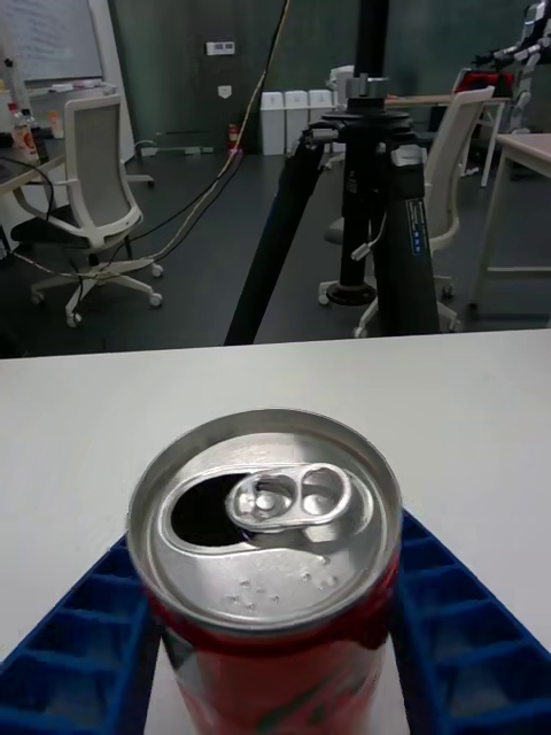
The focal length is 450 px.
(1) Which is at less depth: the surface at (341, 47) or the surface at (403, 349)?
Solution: Of the surface at (341, 47) and the surface at (403, 349), the lower depth value goes to the surface at (403, 349).
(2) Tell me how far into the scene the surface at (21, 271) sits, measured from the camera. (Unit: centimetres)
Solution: The estimated depth of the surface at (21, 271) from the camera is 280 cm.
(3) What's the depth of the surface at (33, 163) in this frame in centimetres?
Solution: From the viewpoint of this photo, the surface at (33, 163) is 171 cm away.
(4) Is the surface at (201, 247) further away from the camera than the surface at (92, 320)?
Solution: yes
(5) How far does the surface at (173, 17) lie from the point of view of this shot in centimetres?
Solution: In camera coordinates, the surface at (173, 17) has a depth of 537 cm.
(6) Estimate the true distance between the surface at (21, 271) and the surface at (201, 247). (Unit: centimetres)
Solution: The surface at (201, 247) lies at a distance from the surface at (21, 271) of about 115 cm.
